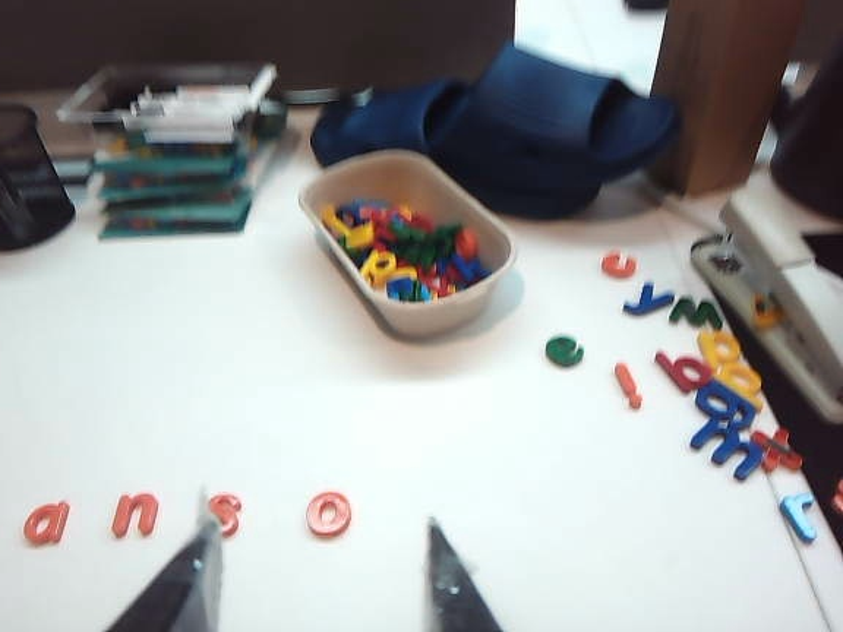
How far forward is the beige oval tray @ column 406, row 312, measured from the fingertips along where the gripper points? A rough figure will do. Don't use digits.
twenty-nine centimetres
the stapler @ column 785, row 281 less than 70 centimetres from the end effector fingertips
yep
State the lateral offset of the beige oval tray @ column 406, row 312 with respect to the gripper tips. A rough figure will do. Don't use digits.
right: two centimetres
